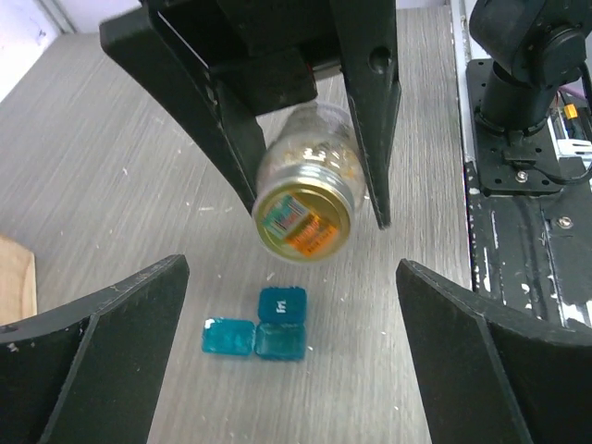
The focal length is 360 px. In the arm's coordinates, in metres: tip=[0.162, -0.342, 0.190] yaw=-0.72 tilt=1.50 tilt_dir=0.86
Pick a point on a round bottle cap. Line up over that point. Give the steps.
Round bottle cap: pixel (302, 213)
Spot straight below the gripper: (335, 366)
Offset right in the image ≈ 0.009 m, ignoring height (the point only appears left of the landing spot because of the viewpoint)
Offset up in the image ≈ 0.009 m
Image right, in the arm's axes = (cos(yaw), sin(yaw)) = (cos(-0.72), sin(-0.72)) = (0.752, -0.659)
Image up, in the arm's axes = (-sin(yaw), cos(yaw)) = (0.659, 0.752)
Move = offset right × image right + offset up × image up = 0.009 × (0.752, -0.659) + 0.009 × (0.659, 0.752) = (0.013, 0.001) m
Goal = tip + move = (0.162, -0.342) + (0.013, 0.001) = (0.175, -0.341) m
Length of the move = √(0.013² + 0.001²) = 0.013 m
Already lined up (within 0.02 m)? 0.013 < 0.02, so yes
